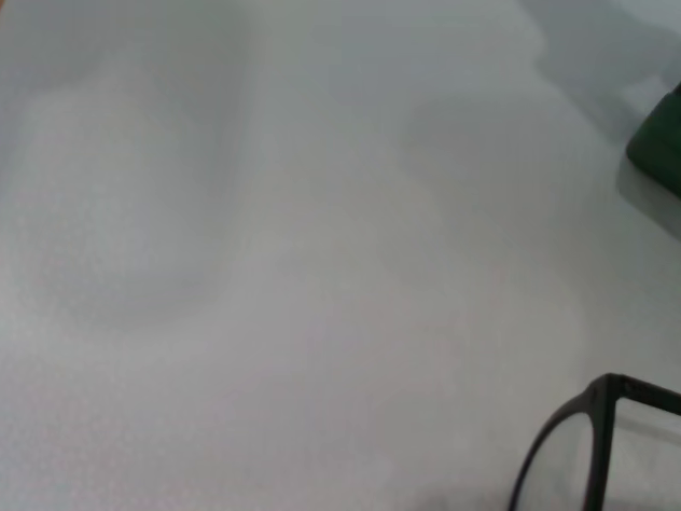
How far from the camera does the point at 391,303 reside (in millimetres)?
244

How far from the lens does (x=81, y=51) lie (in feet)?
0.909

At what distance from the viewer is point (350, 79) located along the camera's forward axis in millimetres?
294

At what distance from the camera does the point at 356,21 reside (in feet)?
1.015

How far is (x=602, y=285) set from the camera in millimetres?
261

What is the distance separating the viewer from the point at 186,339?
0.752 ft

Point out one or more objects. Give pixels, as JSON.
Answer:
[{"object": "case", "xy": [659, 146]}]

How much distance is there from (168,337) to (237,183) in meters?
0.068

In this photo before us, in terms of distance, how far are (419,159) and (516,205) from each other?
0.147 feet

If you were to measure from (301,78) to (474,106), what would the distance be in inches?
3.08

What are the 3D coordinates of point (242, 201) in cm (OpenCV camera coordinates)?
(-3.8, -2.1, 25.8)

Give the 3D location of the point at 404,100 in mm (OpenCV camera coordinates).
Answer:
(29, -69, 291)

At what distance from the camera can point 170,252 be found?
0.243m

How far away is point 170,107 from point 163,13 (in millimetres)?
53

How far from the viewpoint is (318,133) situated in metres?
0.278
